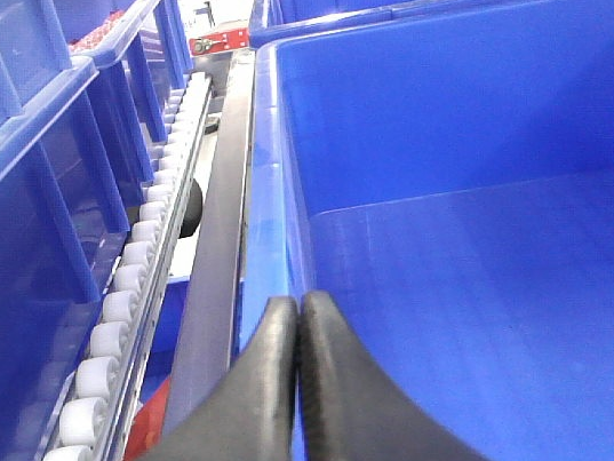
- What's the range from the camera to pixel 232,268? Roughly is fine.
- 41 cm.
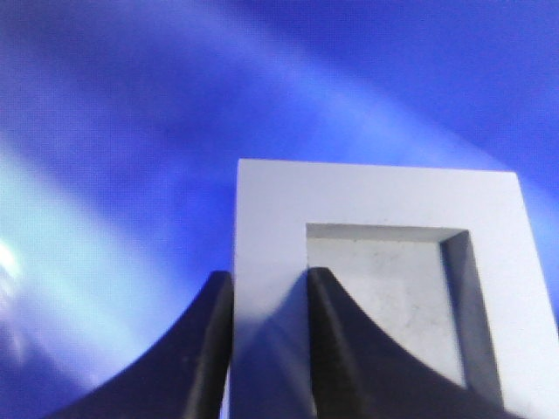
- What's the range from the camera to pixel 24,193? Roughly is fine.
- 24 cm.
